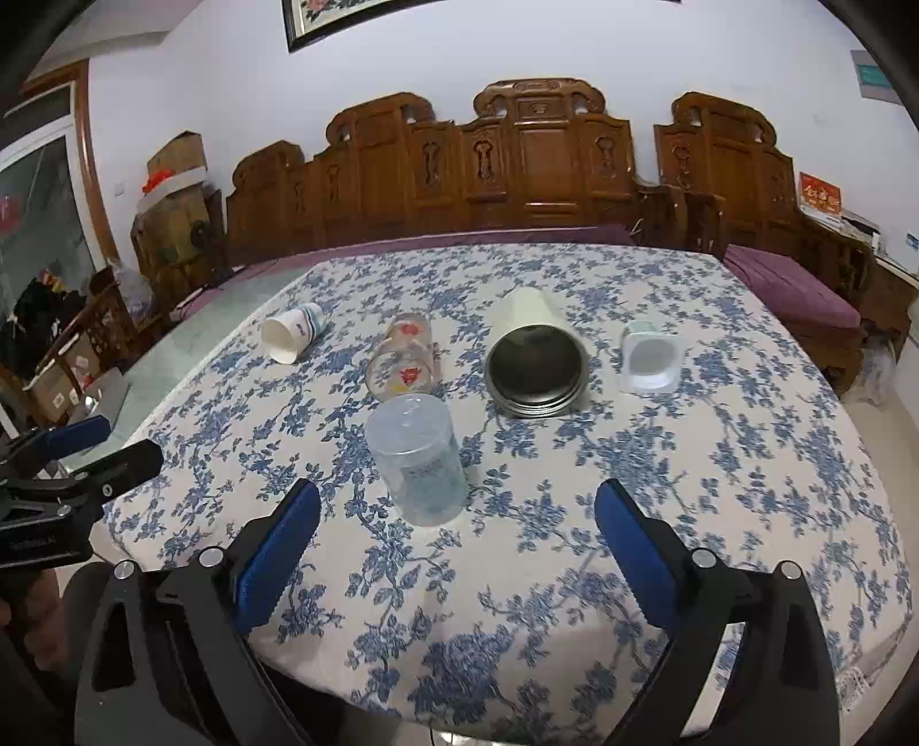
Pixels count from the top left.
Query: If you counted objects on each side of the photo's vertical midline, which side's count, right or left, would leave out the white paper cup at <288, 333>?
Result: Right.
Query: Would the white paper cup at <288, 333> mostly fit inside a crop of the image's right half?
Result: No.
